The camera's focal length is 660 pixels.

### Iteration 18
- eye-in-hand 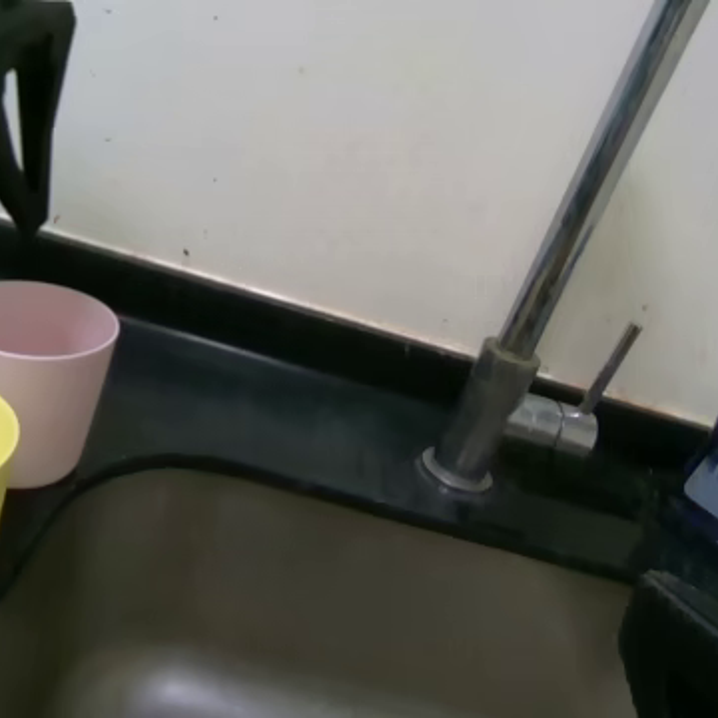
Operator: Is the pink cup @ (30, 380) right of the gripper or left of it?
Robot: Left
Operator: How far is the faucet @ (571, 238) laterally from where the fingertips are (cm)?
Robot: Right 14.8 cm

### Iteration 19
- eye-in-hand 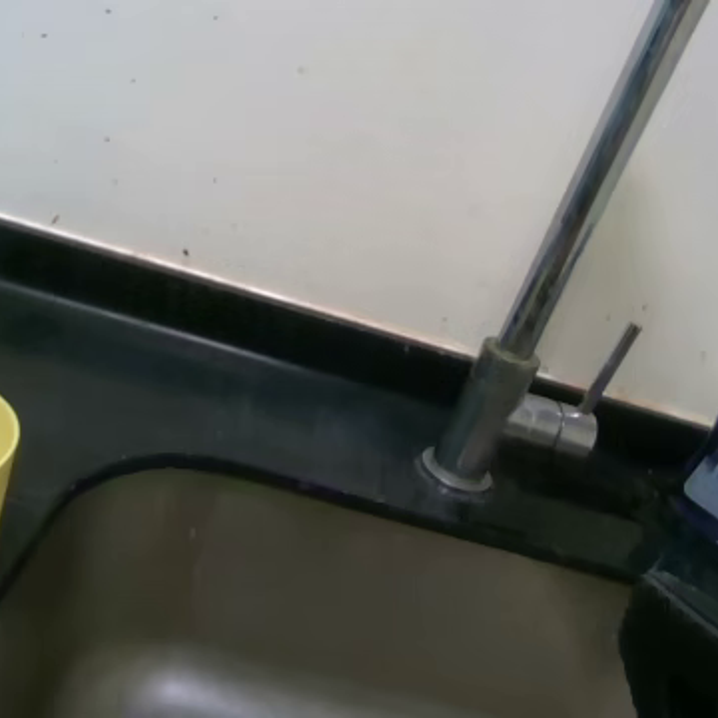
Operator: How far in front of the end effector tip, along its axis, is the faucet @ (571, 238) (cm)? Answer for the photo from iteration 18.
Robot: ~30.3 cm

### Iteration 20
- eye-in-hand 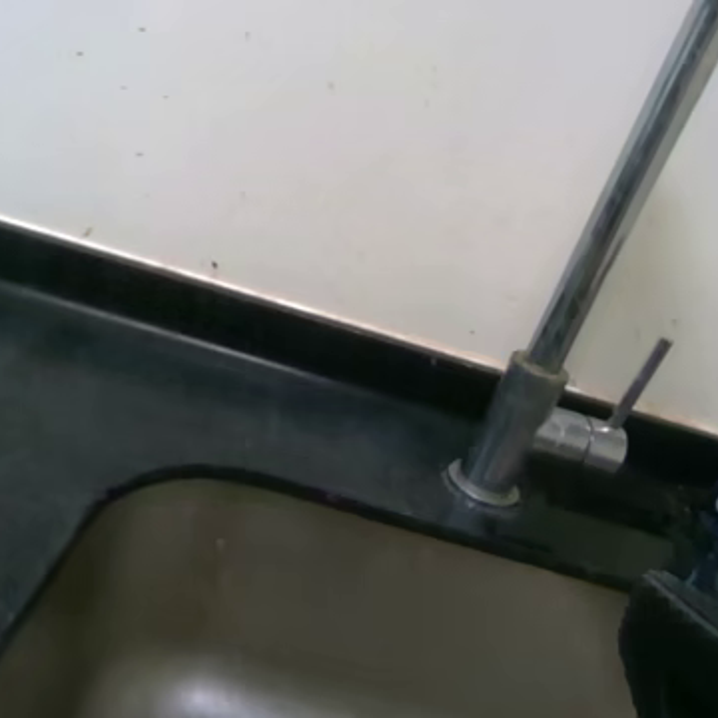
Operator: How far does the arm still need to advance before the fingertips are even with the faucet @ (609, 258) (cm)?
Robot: ~29.8 cm
